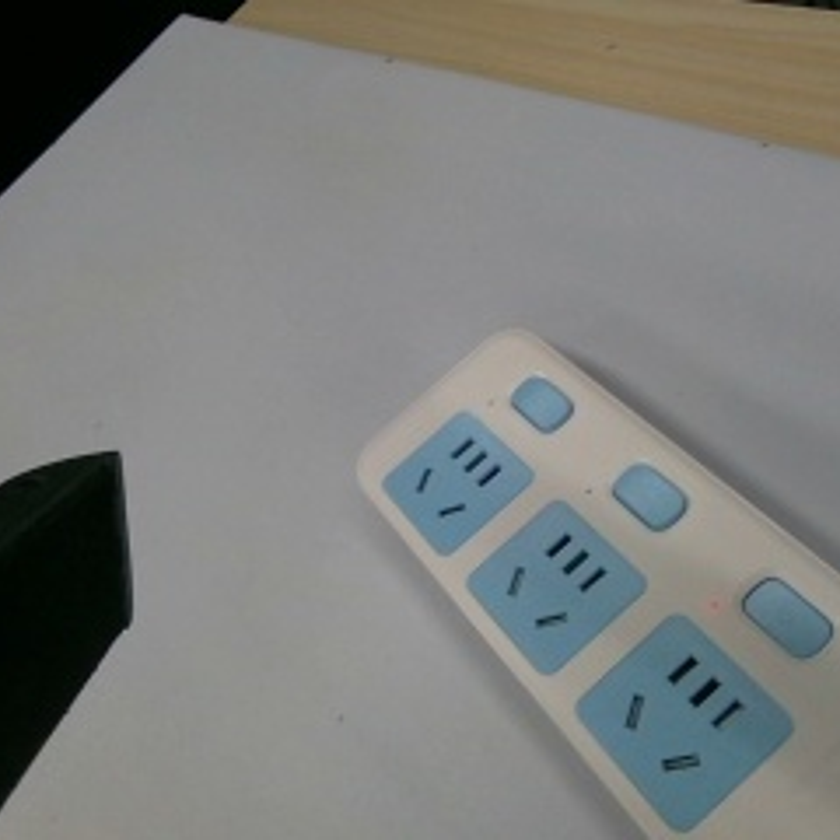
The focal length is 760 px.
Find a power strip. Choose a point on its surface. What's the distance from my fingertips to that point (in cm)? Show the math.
Where the fingertips would meet: pixel (471, 464), depth ≈ 11.2 cm
Power strip: pixel (617, 607), depth ≈ 18.2 cm
Forward = object depth − fingertip depth = 18.2 − 11.2 = 7.0 cm
Right of the fingertips ≈ 4.0 cm
Down from the fingertips ≈ 3.8 cm
Distance = √(forward² + right² + down²) = √(7.0² + 4.0² + 3.8²) = 8.9 cm
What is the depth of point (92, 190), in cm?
43.3
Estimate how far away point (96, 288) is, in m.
0.384
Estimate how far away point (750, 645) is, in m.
0.167
